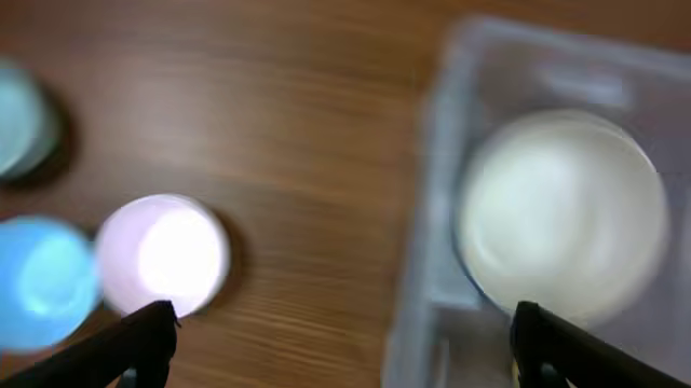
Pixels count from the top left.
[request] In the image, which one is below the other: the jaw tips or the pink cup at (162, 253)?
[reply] In the image, the jaw tips are below the pink cup at (162, 253).
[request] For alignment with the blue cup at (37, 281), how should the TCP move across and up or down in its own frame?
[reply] It's 32.3 cm left and 16.9 cm down in the gripper's frame.
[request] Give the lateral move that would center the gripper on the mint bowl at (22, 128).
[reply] Just about 33.6 cm left.
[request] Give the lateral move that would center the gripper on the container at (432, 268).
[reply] Just about 9.8 cm right.
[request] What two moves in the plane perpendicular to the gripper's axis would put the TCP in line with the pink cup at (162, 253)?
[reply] The alignment correction needed for the pink cup at (162, 253) in the gripper's own frame is 19.7 cm left and 14.8 cm down.
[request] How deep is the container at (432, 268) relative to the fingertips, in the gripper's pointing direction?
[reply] 25.1 cm from the fingertips.
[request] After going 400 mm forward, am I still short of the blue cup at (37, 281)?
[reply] No
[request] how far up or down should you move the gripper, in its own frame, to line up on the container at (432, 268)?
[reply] It's 18.0 cm down.
